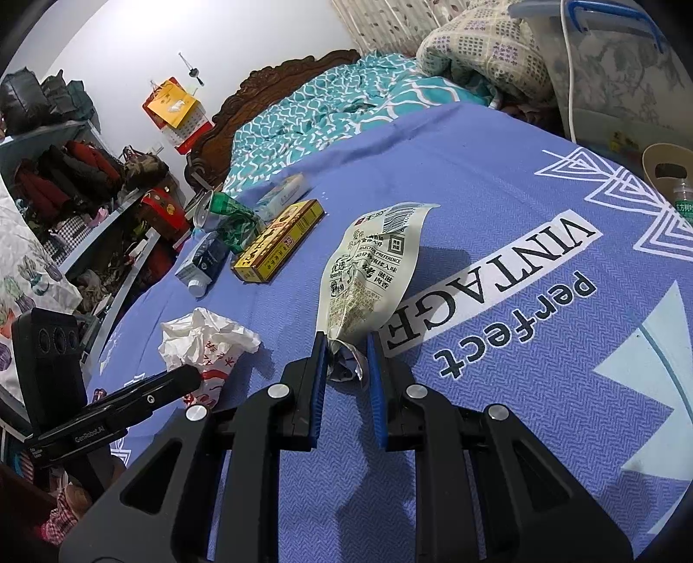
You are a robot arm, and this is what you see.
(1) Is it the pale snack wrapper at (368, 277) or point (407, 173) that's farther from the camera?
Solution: point (407, 173)
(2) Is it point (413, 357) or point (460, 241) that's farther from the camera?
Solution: point (460, 241)
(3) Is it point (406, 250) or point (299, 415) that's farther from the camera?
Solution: point (406, 250)
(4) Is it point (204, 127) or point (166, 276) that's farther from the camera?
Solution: point (204, 127)
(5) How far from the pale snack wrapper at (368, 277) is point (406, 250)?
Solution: 2.5 centimeters
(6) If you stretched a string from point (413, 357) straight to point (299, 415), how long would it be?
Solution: 8.5 centimeters
